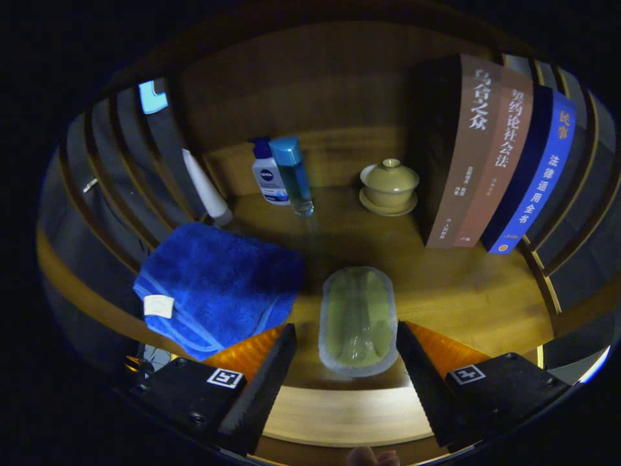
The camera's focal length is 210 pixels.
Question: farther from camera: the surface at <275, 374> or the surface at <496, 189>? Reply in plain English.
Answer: The surface at <496, 189> is further.

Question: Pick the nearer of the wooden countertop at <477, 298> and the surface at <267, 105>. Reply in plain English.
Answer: The wooden countertop at <477, 298>, by the look of it.

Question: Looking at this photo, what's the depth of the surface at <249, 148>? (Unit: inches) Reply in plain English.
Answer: The surface at <249, 148> sits about 12.3 in away.

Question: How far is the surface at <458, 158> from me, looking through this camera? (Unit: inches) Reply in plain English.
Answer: Around 5.3 in.

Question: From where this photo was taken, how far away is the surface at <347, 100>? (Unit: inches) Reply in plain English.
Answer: About 9.2 in from the camera.

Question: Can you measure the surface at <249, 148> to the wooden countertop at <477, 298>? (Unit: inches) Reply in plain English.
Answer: Around 15.8 in.

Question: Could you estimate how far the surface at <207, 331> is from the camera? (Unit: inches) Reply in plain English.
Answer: It's about 6.1 in away.

